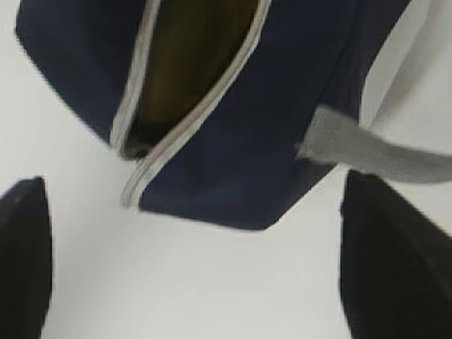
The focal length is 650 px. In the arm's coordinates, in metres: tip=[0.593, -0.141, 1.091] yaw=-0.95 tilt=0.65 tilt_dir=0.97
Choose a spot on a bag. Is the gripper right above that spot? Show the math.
Bag: at (266, 9)
Where the gripper would land: (275, 210)
Gap right in the image: about -0.001 m
Gap up in the image: about 0.082 m
Image right, in the arm's axes = (cos(yaw), sin(yaw)) = (cos(-0.95), sin(-0.95)) = (0.582, -0.813)
Image up, in the arm's axes = (-sin(yaw), cos(yaw)) = (0.813, 0.582)
Move = gap right * image right + gap up * image up = -0.001 * (0.582, -0.813) + 0.082 * (0.813, 0.582) = (0.066, 0.049) m
Goal = tip + move = (0.593, -0.141) + (0.066, 0.049) = (0.659, -0.092) m
Distance to move = sqrt(0.066^2 + 0.049^2) = 0.082 m
Lined up (within 0.02 m)? 0.082 >= 0.02, so no
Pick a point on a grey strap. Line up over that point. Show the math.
Grey strap: at (337, 141)
Where the gripper would land: (275, 210)
Gap right in the image: about 0.024 m
Gap up in the image: about 0.026 m
Image right, in the arm's axes = (cos(yaw), sin(yaw)) = (cos(-0.95), sin(-0.95)) = (0.582, -0.813)
Image up, in the arm's axes = (-sin(yaw), cos(yaw)) = (0.813, 0.582)
Move = gap right * image right + gap up * image up = 0.024 * (0.582, -0.813) + 0.026 * (0.813, 0.582) = (0.035, -0.004) m
Goal = tip + move = (0.593, -0.141) + (0.035, -0.004) = (0.628, -0.145) m
Distance to move = sqrt(0.035^2 + (-0.004)^2) = 0.035 m
Lined up before the move (within 0.02 m)? 0.035 >= 0.02, so no
